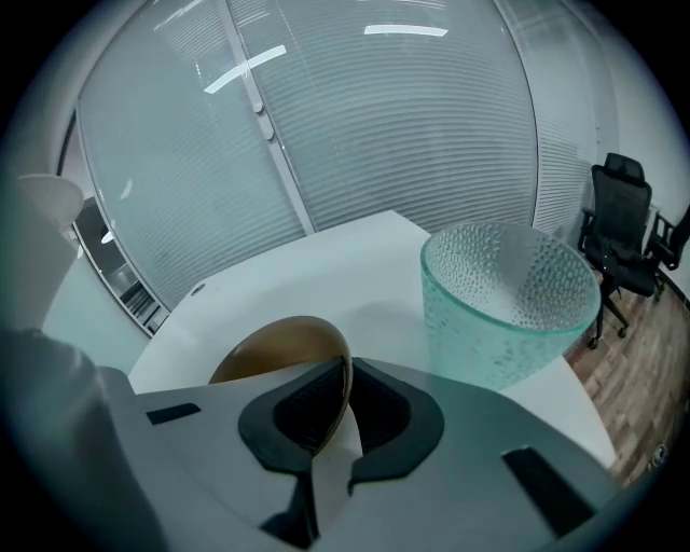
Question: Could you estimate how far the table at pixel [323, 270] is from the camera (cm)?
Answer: 30.1cm

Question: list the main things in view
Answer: gripper, brown bowl-like object, green tumbler, white table, office chairs, glass partition with blinds

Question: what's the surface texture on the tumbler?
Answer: pebbled, droplet-like bumps

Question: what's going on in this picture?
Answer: A fisheye wrist view shows a gripper holding the rim of a brown, rounded dish over a white table, with a pale green tumbler to the right and office chairs behind.

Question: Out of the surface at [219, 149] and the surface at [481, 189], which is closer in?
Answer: The surface at [219, 149]

